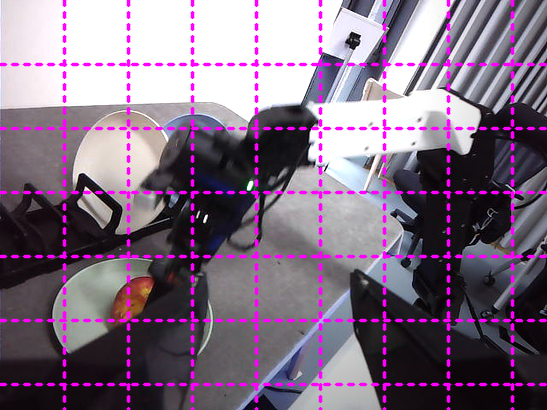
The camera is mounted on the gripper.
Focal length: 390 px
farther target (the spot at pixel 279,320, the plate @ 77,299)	The spot at pixel 279,320.
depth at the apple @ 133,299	509 mm.
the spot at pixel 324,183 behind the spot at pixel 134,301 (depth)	646 mm.
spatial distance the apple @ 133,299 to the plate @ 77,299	74 mm.
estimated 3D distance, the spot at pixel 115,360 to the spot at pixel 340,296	704 mm.
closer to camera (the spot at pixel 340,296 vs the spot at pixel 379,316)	The spot at pixel 379,316.
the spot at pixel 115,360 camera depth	78 mm.
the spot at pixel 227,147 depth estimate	371 mm.
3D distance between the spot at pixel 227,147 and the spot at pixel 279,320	364 mm.
